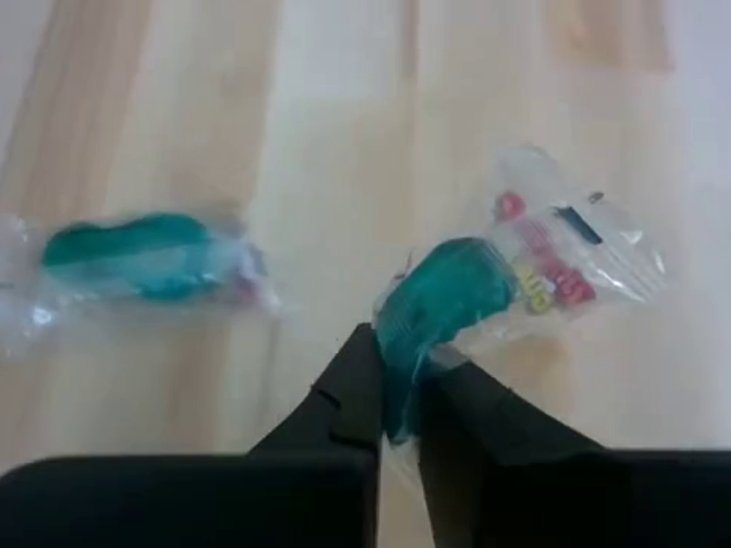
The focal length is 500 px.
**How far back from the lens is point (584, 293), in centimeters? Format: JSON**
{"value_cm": 13.5}

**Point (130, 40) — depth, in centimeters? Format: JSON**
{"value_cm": 15.7}

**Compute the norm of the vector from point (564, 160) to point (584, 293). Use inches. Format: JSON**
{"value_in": 1.6}

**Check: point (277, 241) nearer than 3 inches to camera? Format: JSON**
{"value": false}

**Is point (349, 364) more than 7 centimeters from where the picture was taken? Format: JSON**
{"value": true}

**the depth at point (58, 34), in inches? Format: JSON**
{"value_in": 6.2}

